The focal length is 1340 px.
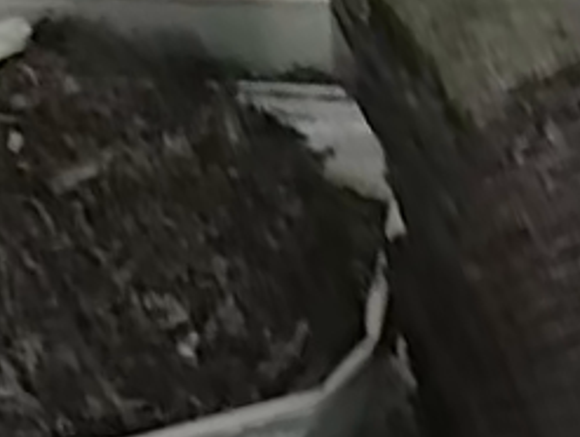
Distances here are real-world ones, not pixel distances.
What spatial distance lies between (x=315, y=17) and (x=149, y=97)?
0.742 ft

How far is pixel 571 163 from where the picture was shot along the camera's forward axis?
24.41 inches

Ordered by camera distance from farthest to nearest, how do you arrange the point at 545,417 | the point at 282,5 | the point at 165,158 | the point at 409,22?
1. the point at 282,5
2. the point at 165,158
3. the point at 545,417
4. the point at 409,22

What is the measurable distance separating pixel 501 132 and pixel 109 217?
0.286 metres

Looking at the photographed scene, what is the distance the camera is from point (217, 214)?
867 millimetres

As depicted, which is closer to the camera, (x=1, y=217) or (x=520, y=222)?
(x=520, y=222)

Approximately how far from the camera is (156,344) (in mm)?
806

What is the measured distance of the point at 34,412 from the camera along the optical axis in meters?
0.747

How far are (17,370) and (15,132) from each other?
16.4 cm

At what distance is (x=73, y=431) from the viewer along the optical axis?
751mm

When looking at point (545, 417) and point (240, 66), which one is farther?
point (240, 66)

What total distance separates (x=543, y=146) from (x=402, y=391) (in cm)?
39.1

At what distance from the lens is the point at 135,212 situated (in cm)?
80.9

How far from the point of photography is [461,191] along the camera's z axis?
0.637 metres

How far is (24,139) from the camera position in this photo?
0.834 meters

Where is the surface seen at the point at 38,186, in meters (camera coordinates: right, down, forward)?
(-0.147, -0.019, 0.809)

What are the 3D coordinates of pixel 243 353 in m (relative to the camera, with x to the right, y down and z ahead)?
(-0.028, 0.082, 0.818)

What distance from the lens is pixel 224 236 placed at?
2.841 ft

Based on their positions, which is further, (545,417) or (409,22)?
(545,417)

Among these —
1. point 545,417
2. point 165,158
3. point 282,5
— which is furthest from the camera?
point 282,5

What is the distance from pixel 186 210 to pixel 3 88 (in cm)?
14.9

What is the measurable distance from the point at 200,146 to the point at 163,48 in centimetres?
28.6

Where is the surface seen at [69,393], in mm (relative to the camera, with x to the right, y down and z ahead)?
(-120, 96, 752)
